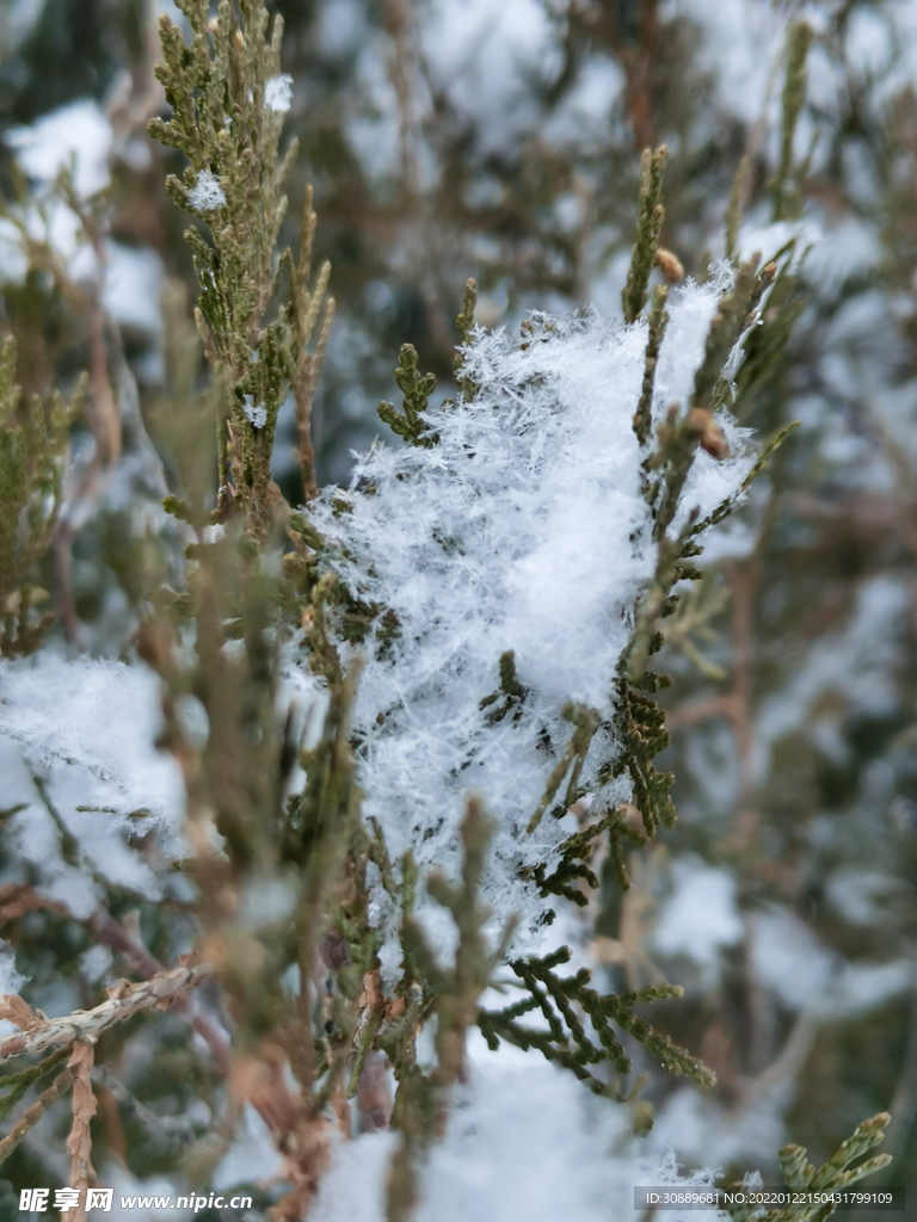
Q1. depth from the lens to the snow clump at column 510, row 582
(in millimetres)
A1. It's about 104 millimetres away.

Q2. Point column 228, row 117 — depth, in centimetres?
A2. 11.1 centimetres or so.

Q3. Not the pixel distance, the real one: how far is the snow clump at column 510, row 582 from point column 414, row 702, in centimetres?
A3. Somewhere around 1.7 centimetres.

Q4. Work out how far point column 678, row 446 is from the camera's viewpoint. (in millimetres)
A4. Close to 93 millimetres.

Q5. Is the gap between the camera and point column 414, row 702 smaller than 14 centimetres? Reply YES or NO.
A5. YES

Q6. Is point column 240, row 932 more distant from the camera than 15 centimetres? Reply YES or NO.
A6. NO

